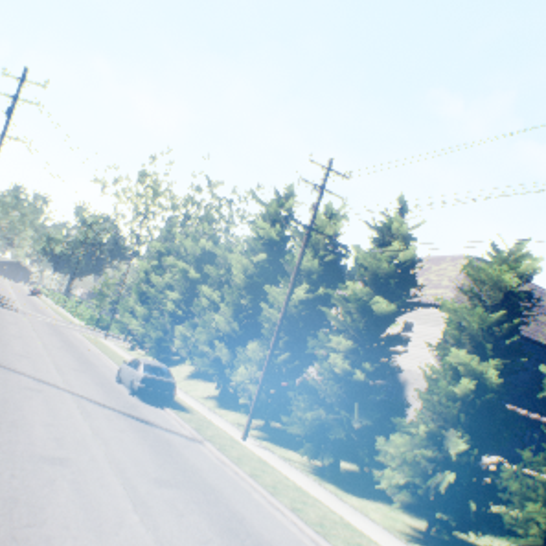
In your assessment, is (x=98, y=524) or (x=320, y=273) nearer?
(x=98, y=524)

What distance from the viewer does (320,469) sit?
2203 centimetres

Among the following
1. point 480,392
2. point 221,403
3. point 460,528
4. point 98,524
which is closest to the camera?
point 98,524

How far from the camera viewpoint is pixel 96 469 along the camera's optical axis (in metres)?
13.1

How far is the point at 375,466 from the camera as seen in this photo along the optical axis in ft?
80.8

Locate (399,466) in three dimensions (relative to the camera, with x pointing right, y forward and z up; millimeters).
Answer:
(3454, 16165, -5376)

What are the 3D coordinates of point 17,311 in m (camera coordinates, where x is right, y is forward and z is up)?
(-24.62, 54.86, -3.89)

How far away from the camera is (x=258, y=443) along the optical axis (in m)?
23.3

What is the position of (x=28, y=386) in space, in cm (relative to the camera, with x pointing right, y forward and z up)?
(-870, 2014, -411)

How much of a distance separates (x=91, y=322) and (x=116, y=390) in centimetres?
4374

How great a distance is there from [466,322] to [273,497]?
7368mm

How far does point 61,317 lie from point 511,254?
195 feet

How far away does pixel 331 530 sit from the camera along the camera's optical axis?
46.5 feet

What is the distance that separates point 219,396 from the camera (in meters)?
32.1

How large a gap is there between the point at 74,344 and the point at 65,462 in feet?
96.6

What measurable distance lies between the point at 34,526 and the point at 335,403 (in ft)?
47.4

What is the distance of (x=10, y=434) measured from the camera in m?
13.6

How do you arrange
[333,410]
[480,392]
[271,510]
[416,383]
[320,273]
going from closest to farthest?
[271,510] < [480,392] < [333,410] < [320,273] < [416,383]

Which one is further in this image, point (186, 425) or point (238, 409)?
point (238, 409)

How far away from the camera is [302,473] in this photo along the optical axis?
2020 centimetres

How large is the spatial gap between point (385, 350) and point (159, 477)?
11488 mm

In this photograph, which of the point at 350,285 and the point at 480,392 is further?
the point at 350,285

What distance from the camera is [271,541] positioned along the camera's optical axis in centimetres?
1216
